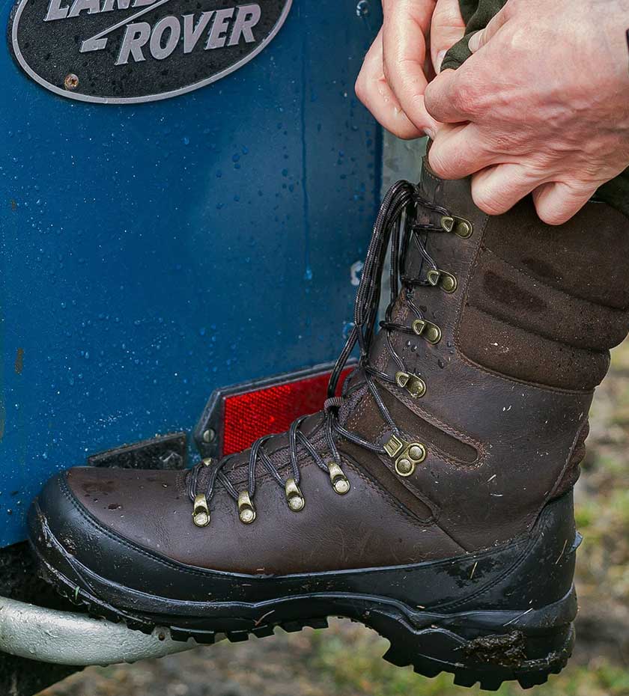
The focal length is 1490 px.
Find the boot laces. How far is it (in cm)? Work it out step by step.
Position in the image: (360, 336)
Opposite edges: (246, 519), (435, 204)
Apparent size = √((435 − 246)² + (519 − 204)²) = 367 px
Physical size ≈ 20.2 cm
Depth = focal length × physical size ÷ apparent size = 1490 × 20.2 ÷ 367 = 82.0 cm
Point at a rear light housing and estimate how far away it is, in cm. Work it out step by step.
Position in the image: (260, 408)
Opposite edges: (195, 439), (355, 364)
Apparent size = √((355 − 195)² + (439 − 364)²) = 177 px
Physical size ≈ 10.7 cm
Depth = focal length × physical size ÷ apparent size = 1490 × 10.7 ÷ 177 = 90.1 cm
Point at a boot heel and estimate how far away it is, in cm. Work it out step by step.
Position in the image: (481, 653)
Opposite edges: (388, 650), (569, 658)
Apparent size = √((569 − 388)² + (658 − 650)²) = 181 px
Physical size ≈ 10.1 cm
Depth = focal length × physical size ÷ apparent size = 1490 × 10.1 ÷ 181 = 83.1 cm
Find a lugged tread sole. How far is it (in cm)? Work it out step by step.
Position in the image: (383, 624)
Opposite edges: (43, 575), (563, 665)
Apparent size = √((563 − 43)² + (665 − 575)²) = 528 px
Physical size ≈ 29.3 cm
Depth = focal length × physical size ÷ apparent size = 1490 × 29.3 ÷ 528 = 82.7 cm
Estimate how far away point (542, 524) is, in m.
0.811
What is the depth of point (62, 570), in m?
0.807
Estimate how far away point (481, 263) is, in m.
0.761
